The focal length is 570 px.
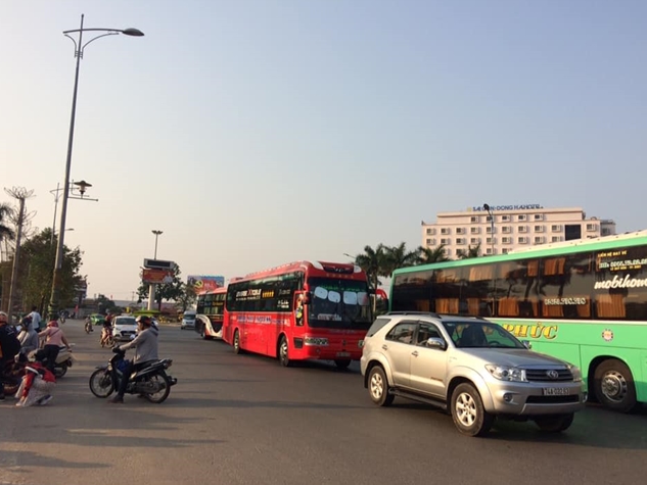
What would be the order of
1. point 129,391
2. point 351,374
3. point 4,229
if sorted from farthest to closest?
point 4,229 > point 351,374 > point 129,391

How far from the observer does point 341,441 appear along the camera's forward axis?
779 centimetres

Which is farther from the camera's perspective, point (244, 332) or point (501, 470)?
point (244, 332)

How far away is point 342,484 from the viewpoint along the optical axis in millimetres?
5857

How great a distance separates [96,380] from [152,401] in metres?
1.52

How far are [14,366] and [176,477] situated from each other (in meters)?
7.39

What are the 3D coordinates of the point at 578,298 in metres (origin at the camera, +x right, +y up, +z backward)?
(5.38, -1.19, -12.10)

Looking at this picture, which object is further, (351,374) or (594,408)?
(351,374)

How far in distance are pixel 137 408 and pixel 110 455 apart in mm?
3497

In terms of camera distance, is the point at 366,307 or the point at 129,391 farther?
the point at 366,307

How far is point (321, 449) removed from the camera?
24.0 feet

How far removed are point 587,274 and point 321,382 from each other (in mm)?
6817

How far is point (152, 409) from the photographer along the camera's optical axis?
1018cm

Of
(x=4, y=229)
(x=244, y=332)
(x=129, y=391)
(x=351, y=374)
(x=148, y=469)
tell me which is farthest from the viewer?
(x=4, y=229)

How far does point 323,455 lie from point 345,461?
0.34 metres

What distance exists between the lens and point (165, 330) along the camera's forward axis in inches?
2188

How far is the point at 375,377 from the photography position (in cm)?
1097

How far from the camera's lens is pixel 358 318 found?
17.5m

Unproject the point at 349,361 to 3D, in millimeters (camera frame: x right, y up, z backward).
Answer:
(828, -3878, -18508)

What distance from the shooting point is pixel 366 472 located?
6311 millimetres

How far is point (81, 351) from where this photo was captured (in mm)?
23630

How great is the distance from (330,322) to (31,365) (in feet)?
28.2

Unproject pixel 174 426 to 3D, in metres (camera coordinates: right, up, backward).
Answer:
(-2.29, -2.82, -8.75)
